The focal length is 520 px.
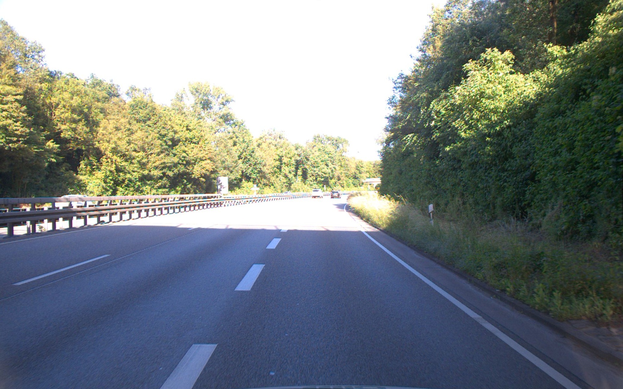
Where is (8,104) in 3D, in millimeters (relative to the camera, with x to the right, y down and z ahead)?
(-24253, -6515, 41311)

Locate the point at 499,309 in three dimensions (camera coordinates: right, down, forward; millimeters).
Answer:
(2499, 1544, 7172)

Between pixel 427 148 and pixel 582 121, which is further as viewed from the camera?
pixel 427 148

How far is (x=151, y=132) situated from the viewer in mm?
77745

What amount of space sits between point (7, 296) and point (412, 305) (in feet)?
18.7

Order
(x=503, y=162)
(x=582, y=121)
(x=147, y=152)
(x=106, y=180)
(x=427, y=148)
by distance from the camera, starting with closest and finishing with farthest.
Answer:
(x=582, y=121)
(x=503, y=162)
(x=427, y=148)
(x=106, y=180)
(x=147, y=152)

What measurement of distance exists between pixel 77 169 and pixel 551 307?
71390mm

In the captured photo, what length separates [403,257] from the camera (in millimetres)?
12646

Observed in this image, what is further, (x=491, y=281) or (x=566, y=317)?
(x=491, y=281)

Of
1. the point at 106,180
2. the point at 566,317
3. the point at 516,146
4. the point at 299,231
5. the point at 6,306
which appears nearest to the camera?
the point at 566,317

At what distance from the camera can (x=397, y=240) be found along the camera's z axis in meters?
17.1

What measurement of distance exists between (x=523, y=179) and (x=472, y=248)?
25.0 feet

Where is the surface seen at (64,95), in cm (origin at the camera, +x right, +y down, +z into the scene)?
(-2749, -999, 5721)

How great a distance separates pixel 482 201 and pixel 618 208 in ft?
31.1

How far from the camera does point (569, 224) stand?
12.2 meters

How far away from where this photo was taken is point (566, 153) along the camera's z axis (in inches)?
503

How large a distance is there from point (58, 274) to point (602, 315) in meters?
8.62

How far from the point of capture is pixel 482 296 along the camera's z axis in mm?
7872

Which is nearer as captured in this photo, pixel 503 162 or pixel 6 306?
pixel 6 306

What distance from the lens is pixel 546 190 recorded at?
1488 cm

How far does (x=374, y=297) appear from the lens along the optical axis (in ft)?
25.5

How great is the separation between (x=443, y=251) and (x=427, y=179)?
17.5 meters

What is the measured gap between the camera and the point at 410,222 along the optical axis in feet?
50.2
